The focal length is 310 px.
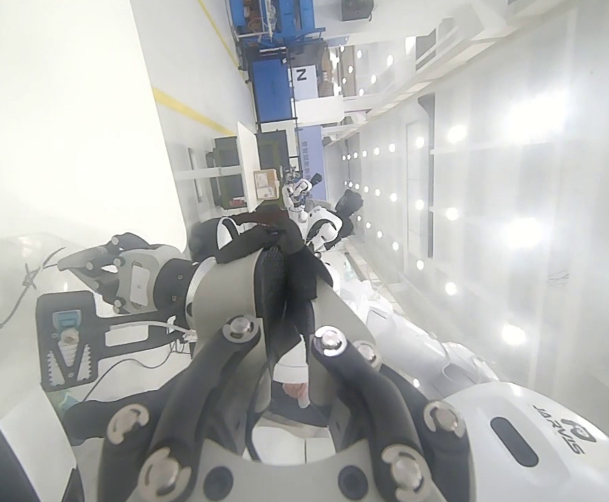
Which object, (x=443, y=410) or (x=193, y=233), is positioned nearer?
(x=443, y=410)

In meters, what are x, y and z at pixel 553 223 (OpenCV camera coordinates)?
(3.106, -0.333, 4.041)

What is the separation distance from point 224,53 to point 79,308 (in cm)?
520.9

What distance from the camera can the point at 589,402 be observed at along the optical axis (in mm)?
3715

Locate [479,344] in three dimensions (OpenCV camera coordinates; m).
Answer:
(2.845, 1.543, 5.156)

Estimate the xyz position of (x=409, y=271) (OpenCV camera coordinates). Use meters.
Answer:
(2.204, 0.458, 6.665)

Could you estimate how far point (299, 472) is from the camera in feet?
0.207

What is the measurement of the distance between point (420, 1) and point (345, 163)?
2.782 m

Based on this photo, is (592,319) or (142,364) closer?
(142,364)

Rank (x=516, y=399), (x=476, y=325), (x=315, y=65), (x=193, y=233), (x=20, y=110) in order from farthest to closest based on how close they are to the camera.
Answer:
(x=315, y=65) > (x=476, y=325) > (x=193, y=233) > (x=516, y=399) > (x=20, y=110)

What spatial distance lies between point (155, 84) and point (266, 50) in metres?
4.200

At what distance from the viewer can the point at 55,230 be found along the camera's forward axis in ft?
1.181

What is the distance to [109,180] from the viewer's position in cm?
47.9

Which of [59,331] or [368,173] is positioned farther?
[368,173]

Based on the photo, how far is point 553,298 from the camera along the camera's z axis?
4062 millimetres

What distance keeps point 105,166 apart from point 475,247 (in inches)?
220.27

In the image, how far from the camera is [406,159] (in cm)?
665.0

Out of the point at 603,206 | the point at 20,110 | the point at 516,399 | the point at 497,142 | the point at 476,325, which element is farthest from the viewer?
the point at 476,325

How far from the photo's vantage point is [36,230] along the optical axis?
334mm

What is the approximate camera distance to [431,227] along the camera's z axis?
6152 millimetres

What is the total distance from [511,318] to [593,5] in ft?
12.439

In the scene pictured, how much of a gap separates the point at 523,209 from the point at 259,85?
484.0cm

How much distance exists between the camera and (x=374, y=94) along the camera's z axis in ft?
21.475
